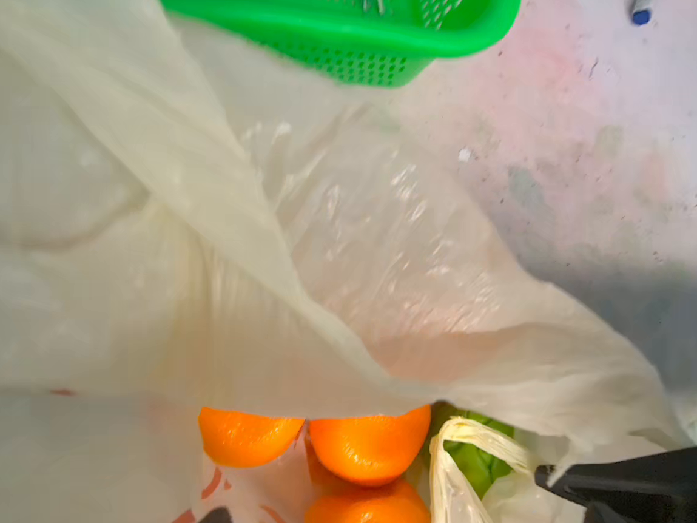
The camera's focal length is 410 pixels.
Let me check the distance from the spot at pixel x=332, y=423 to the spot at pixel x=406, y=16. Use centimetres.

The actual distance between the spot at pixel x=332, y=423 and the spot at pixel x=406, y=16 is close to 30.1 centimetres.

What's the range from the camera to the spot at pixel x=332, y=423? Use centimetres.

The spot at pixel x=332, y=423 lies at roughly 22.8 centimetres from the camera.

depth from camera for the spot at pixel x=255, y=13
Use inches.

The z-distance from the camera to the spot at pixel x=255, y=13 is 7.1 inches.

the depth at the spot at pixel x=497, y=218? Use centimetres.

Measured from the camera, the spot at pixel x=497, y=218 is 33.6 centimetres away.

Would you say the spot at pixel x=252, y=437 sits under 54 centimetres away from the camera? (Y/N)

Y

